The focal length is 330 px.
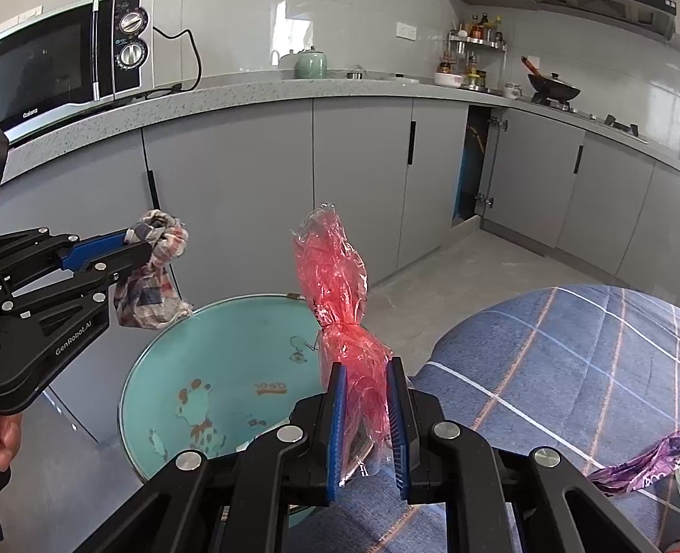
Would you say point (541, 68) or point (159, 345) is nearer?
point (159, 345)

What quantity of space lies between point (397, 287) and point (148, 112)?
3.592ft

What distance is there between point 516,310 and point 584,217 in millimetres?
1504

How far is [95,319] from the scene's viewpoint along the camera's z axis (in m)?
0.13

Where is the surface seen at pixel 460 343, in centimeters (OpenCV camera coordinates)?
(9.6, 5.3, 25.0)

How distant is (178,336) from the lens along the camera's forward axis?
29.1 cm

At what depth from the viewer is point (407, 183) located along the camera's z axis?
1.09 meters

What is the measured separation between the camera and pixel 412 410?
0.08 metres

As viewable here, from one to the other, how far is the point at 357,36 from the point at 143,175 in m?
1.31

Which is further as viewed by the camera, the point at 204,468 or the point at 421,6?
the point at 421,6

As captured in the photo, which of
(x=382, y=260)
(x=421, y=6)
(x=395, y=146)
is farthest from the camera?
(x=421, y=6)

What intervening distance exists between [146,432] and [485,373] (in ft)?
0.92

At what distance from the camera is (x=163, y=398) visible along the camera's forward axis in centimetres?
27.0

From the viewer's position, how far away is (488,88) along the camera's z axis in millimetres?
1829

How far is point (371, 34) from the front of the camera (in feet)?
4.35

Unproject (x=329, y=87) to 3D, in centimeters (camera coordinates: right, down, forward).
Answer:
(-2.9, -43.6, 67.7)

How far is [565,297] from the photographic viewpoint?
0.955 feet

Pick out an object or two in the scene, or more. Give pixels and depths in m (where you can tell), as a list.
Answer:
- twisted red cellophane wrapper [336, 289]: 0.145 m
- purple foil wrapper [660, 456]
